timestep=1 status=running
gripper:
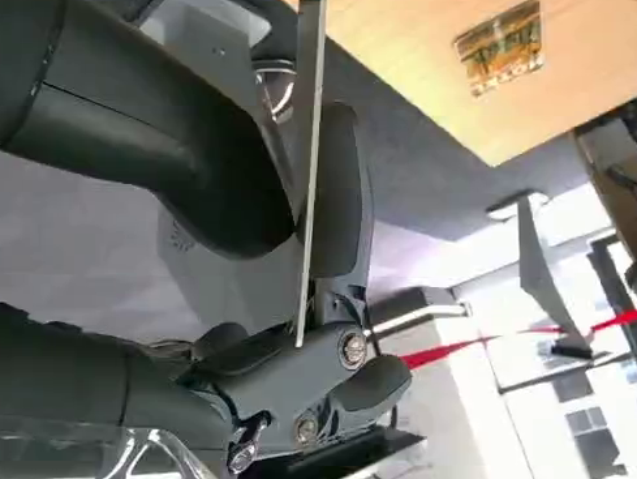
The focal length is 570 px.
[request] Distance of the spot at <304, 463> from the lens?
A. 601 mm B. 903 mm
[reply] B.
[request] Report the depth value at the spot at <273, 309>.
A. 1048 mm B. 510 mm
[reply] A.
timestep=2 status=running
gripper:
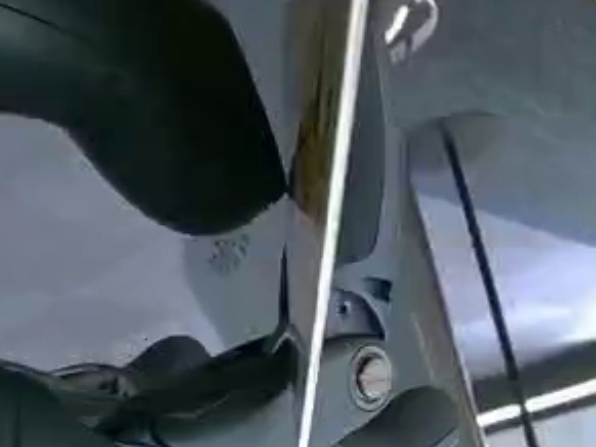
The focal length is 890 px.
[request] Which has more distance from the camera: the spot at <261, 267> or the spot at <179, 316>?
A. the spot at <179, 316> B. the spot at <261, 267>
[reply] A.
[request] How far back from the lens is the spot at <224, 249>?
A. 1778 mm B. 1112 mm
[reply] B.
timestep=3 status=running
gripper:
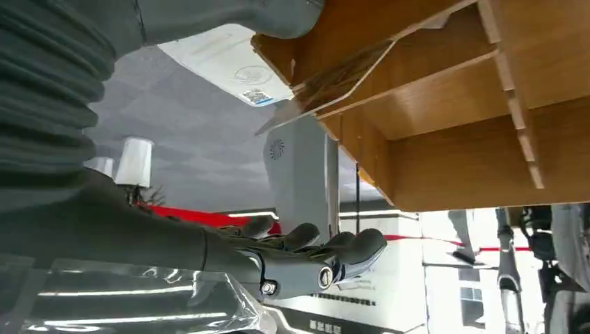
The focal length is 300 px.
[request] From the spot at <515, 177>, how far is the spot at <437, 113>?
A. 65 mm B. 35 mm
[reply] A.
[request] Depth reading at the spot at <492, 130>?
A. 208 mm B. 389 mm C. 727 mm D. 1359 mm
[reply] A.
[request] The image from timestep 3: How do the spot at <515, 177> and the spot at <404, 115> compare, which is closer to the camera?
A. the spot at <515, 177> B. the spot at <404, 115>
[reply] A.
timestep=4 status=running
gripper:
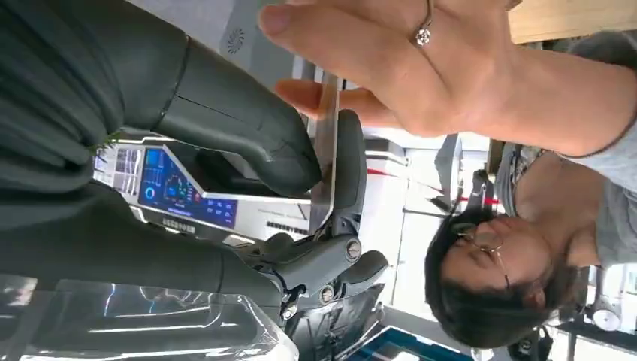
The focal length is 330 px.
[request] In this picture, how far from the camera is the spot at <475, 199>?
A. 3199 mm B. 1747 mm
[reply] B.
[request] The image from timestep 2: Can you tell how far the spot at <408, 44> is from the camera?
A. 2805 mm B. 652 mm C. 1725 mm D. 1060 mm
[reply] C.
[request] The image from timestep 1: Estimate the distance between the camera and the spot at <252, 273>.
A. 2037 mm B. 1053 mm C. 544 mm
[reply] B.
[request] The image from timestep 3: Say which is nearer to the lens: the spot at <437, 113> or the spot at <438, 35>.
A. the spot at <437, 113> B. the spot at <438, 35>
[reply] B.
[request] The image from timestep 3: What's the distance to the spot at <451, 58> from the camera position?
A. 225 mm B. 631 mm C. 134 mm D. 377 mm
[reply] C.
